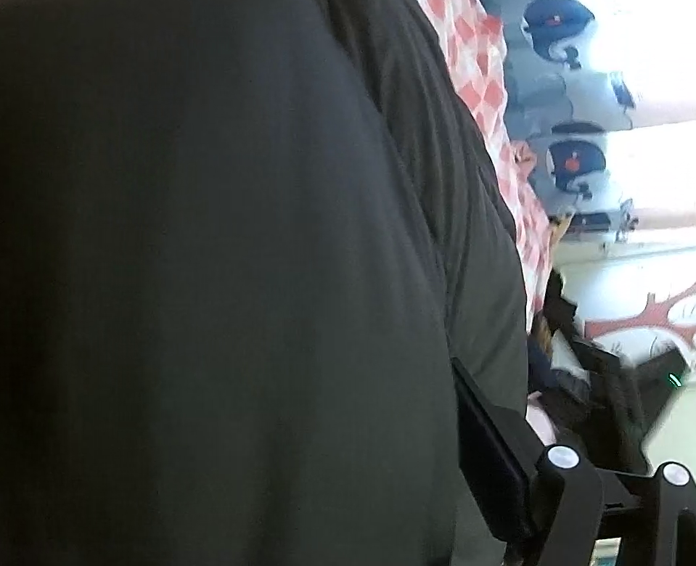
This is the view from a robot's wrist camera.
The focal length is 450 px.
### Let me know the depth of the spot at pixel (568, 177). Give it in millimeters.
1392mm

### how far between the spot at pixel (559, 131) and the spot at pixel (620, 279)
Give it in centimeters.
77.9cm

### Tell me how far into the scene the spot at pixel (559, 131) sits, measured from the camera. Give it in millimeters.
1243mm

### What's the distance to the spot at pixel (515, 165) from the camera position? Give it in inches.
48.9in

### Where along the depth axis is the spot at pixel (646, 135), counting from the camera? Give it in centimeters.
112.4cm

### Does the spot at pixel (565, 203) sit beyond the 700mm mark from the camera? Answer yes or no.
yes

